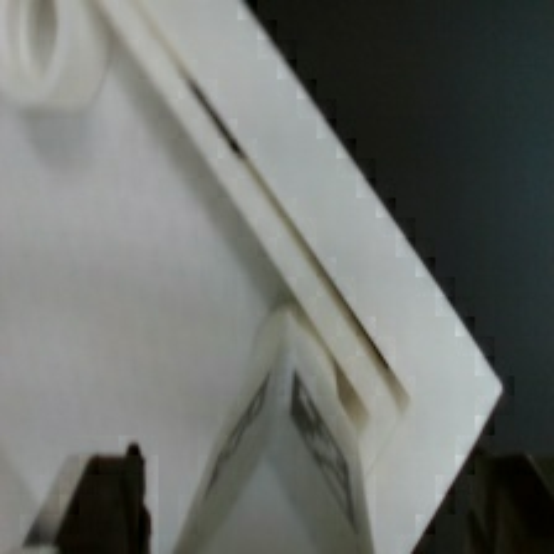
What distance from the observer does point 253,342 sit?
0.512 feet

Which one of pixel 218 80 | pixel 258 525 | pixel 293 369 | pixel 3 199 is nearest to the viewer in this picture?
pixel 258 525

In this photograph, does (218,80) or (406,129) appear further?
(406,129)

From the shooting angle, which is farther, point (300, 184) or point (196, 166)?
point (196, 166)

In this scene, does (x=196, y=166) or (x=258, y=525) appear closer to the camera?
(x=258, y=525)

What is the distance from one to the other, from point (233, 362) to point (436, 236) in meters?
0.083

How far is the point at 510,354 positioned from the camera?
14.8cm

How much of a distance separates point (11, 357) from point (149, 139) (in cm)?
8.4

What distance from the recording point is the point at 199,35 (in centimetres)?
12.1

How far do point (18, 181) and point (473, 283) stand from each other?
0.182m

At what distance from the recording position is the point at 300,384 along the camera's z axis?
0.097 metres

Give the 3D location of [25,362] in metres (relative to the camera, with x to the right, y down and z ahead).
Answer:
(-0.110, 0.022, 0.169)

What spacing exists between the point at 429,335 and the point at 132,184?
0.378 feet

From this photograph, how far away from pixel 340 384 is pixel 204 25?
7.9 centimetres

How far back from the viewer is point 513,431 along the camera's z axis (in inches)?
5.92

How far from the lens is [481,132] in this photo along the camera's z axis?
141 millimetres

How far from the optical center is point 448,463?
125 millimetres

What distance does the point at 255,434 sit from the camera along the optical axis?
74 mm

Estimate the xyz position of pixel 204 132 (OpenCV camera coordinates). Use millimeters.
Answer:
(-25, -25, 126)

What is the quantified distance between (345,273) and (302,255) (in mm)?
14

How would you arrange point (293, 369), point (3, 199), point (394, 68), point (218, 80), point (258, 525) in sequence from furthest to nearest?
point (3, 199), point (394, 68), point (218, 80), point (293, 369), point (258, 525)

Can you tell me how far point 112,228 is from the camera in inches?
6.27

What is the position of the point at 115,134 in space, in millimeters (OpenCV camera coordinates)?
(-66, -31, 155)
